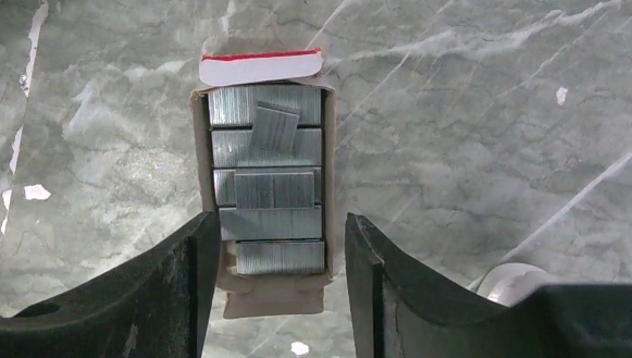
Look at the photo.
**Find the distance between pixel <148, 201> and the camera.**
Looks like 16.1 centimetres.

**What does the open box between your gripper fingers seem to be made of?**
Cardboard

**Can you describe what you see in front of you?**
An open cardboard box holding rows of silvery, ridged metal strips lies on a grey marble-patterned surface, with a couple of shorter strips resting on top. Your two dark gripper fingers reach in from the bottom on either side of the box. A white rounded object is partly visible at the lower right, behind the gripper.

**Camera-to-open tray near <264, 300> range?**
Looks like 17.5 centimetres.

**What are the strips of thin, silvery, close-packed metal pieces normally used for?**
Fastening things together, as they look like staples

